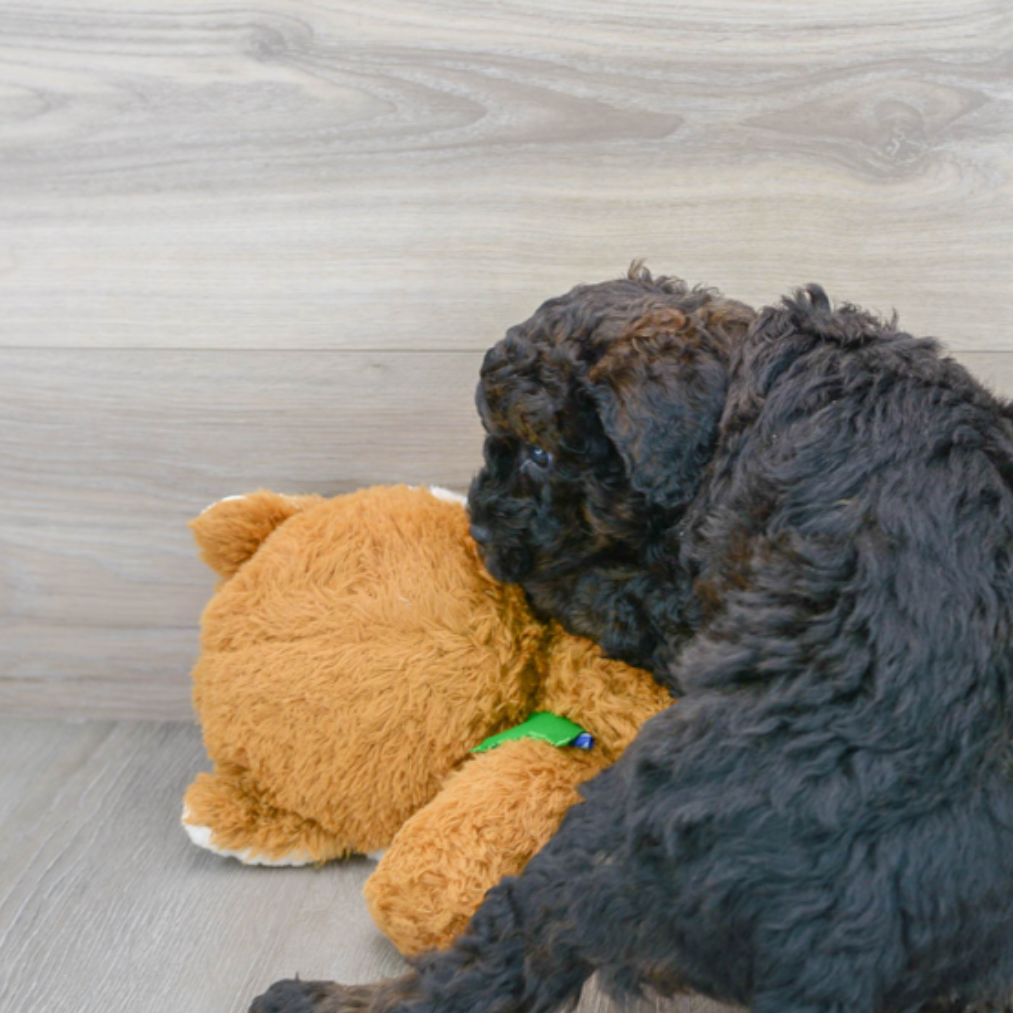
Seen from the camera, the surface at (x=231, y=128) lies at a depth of 0.714 m.
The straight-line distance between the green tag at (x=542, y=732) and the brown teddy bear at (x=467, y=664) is 0.037 m.
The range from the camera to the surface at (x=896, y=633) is 0.510 m.
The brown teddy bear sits 0.655 m from the camera.
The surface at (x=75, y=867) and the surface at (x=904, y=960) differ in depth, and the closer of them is the surface at (x=904, y=960).
